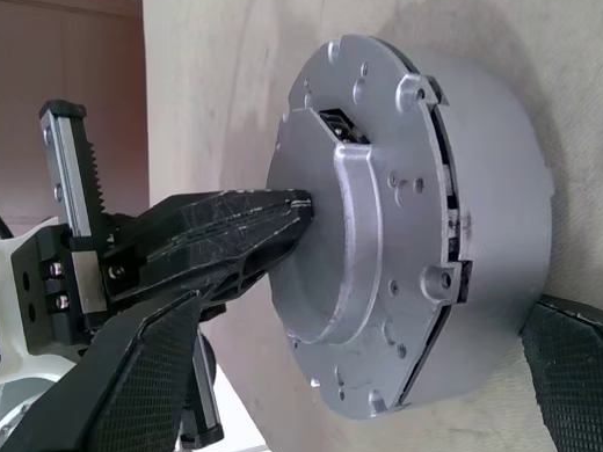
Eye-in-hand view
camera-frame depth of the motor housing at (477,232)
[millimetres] 81
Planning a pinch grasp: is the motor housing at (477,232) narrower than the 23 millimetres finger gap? No
